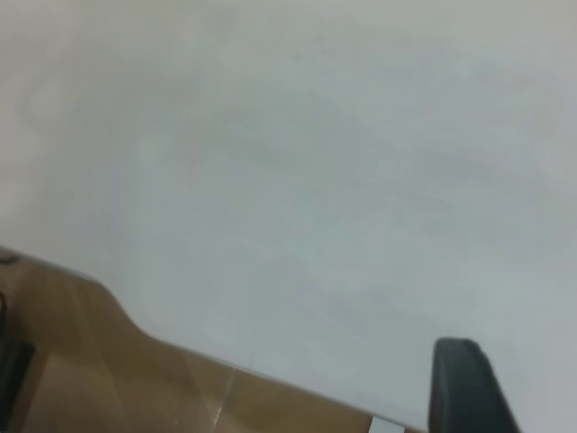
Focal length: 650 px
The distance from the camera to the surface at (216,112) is 487 mm.
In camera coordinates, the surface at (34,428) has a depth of 1268 mm.
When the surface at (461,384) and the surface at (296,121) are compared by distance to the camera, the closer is the surface at (461,384).
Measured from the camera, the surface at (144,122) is 484 mm away.
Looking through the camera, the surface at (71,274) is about 448 mm away.
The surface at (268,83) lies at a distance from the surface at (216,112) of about 46 mm.
